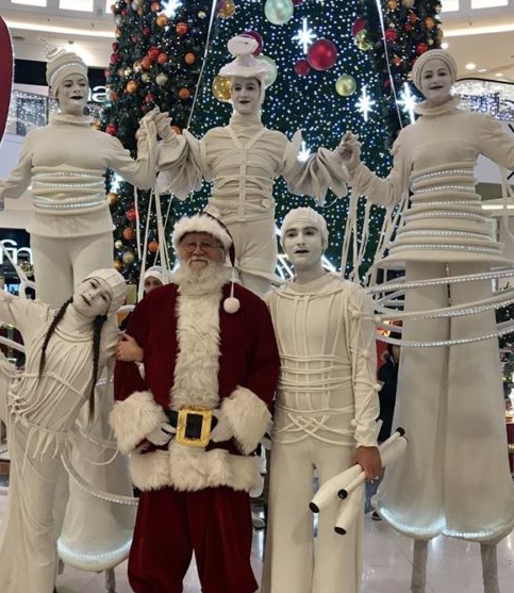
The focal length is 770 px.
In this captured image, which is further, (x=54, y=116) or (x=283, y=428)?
(x=54, y=116)

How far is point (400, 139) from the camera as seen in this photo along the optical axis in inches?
145

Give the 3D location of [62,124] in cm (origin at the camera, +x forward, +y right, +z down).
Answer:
(376, -97, -86)

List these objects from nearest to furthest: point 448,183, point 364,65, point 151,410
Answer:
point 151,410
point 448,183
point 364,65

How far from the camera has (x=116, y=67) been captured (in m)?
5.95

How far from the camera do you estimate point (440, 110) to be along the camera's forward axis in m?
3.57

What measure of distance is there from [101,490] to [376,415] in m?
1.29

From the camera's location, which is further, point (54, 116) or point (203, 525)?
point (54, 116)

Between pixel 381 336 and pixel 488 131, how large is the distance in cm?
107

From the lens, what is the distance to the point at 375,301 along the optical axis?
3.69 m

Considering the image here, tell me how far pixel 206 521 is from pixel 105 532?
711 mm

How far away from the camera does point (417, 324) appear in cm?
357

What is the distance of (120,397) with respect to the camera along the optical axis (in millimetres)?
3035

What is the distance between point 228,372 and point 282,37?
3476 millimetres

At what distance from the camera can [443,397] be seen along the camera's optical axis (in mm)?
3556

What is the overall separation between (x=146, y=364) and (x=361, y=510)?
3.27 feet

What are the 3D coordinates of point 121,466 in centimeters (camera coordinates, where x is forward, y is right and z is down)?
(358, -63, 79)

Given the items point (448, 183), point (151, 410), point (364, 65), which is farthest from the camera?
point (364, 65)

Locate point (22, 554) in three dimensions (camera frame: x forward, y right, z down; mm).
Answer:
(3145, -957, 1051)

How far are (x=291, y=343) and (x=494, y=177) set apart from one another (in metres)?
14.8

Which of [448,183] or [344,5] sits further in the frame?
[344,5]

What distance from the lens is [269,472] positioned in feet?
10.5

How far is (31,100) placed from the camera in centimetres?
1471
